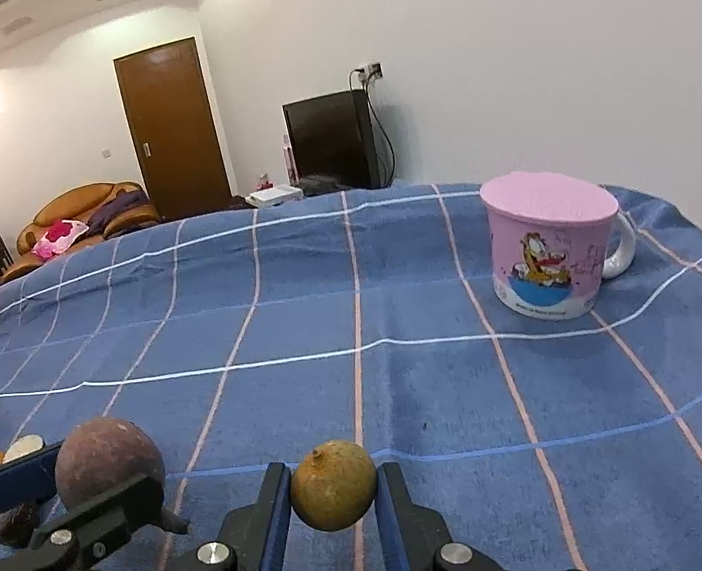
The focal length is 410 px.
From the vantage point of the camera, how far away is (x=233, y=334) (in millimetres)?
306

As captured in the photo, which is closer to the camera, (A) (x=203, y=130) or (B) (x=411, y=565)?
(B) (x=411, y=565)

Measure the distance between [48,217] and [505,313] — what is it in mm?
4065

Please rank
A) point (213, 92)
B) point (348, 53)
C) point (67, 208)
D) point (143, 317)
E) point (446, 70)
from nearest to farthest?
point (143, 317), point (446, 70), point (348, 53), point (67, 208), point (213, 92)

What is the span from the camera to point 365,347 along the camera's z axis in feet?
0.84

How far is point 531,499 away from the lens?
5.66 inches

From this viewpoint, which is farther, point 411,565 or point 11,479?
point 11,479

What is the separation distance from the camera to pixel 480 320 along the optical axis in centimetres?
27.6

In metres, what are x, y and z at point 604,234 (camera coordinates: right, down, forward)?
(0.168, -0.042, 0.235)

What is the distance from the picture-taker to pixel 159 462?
13.5cm

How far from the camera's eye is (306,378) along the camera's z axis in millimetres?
240

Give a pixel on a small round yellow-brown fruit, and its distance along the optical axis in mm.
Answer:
(333, 494), 98 mm

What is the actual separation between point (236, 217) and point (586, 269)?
0.32m

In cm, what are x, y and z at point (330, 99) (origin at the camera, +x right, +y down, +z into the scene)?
(-7.5, -79.9, 161.6)

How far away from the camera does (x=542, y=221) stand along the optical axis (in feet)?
0.77

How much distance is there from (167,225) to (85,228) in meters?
3.28

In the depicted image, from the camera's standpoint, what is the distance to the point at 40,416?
9.52 inches

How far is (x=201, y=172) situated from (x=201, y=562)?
180.44 inches
